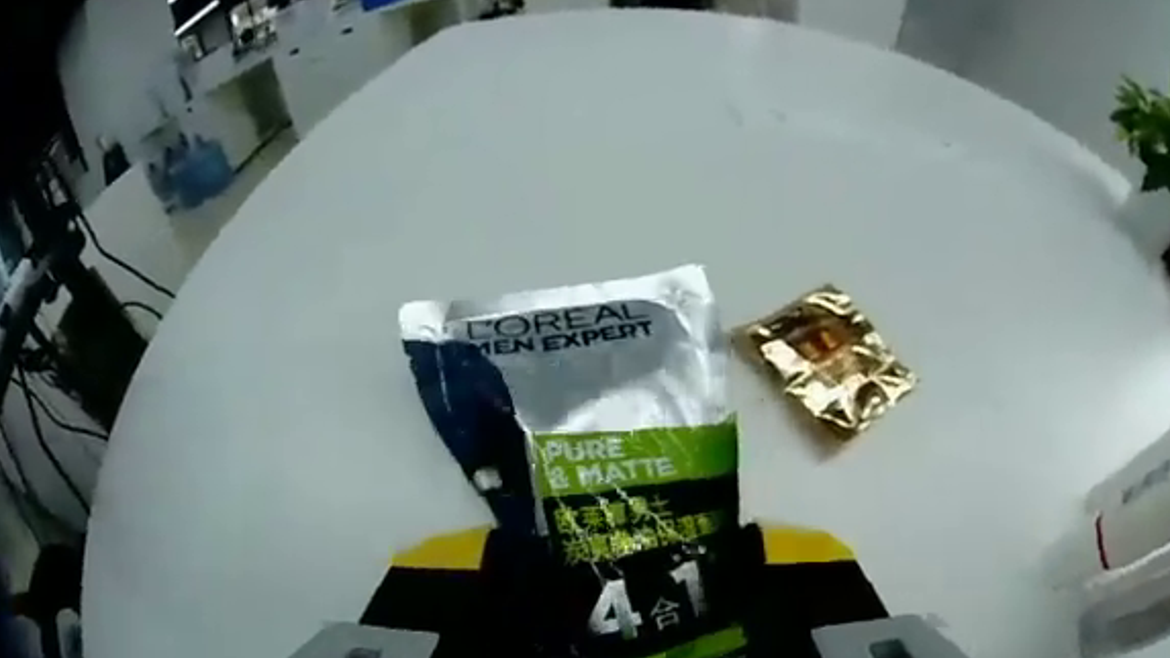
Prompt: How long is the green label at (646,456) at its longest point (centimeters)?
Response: 5.5

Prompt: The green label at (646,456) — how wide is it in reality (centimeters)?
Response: 1.4

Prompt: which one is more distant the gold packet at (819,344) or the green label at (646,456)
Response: gold packet

